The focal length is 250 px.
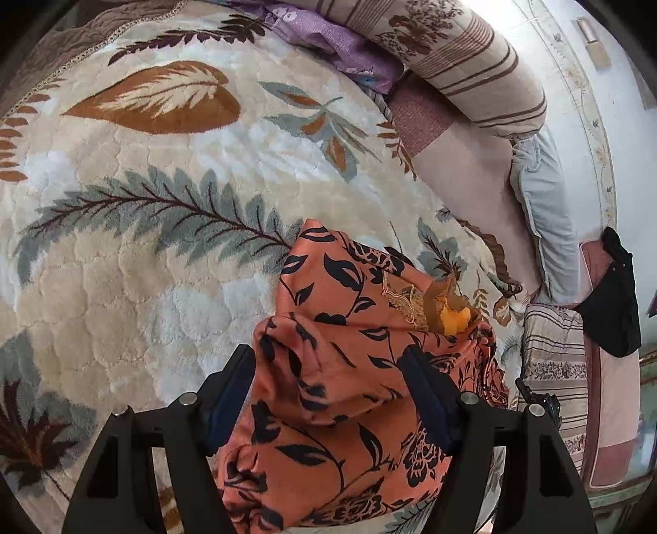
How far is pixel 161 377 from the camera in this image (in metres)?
0.114

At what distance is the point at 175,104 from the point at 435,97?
39.9 centimetres

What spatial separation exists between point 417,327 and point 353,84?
34.6 centimetres

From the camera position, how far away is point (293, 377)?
148 mm

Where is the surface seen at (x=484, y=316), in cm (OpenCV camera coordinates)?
(32.0, 7.0, 43.9)

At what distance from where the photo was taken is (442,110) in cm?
32.9

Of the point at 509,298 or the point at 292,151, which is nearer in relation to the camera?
the point at 292,151

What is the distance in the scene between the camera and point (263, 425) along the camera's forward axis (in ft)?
0.429

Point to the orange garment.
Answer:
(349, 370)

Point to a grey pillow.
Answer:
(546,206)

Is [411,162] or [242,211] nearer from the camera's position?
[242,211]

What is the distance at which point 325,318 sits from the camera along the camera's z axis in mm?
180

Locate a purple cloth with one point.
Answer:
(329, 41)

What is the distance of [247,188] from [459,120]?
39.6cm

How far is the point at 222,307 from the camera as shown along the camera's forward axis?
0.151 metres

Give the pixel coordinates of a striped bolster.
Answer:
(464,54)

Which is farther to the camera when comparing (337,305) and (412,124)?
(412,124)

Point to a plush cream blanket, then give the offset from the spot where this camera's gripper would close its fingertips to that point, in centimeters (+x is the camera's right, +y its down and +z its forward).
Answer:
(136, 255), offset (-11.6, -5.1, -1.1)

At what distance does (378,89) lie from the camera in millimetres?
301

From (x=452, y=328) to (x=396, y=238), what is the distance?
147 millimetres

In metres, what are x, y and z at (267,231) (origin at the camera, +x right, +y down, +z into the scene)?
(-0.045, -0.038, 0.185)

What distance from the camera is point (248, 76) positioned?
0.198 metres
